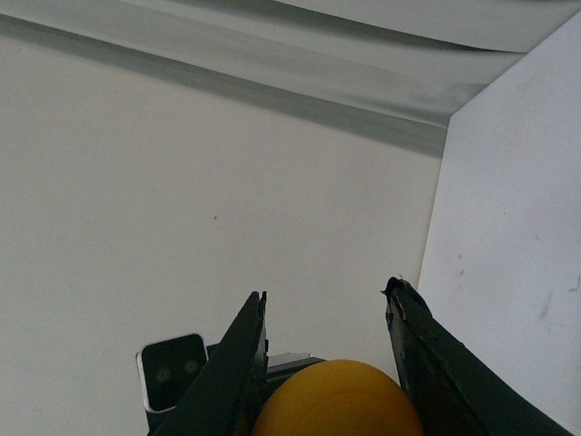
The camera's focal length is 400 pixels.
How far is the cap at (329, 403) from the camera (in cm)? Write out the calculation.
True size ≈ 2.8 cm
Opposite edges: (266, 403), (410, 403)
Size in pixels = 410 - 266 = 144 px
Depth = focal length * true size / size in pixels = 400 * 2.8 / 144 = 7.8 cm
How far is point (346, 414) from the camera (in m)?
0.071
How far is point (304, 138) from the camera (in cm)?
82.0
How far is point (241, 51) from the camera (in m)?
0.719
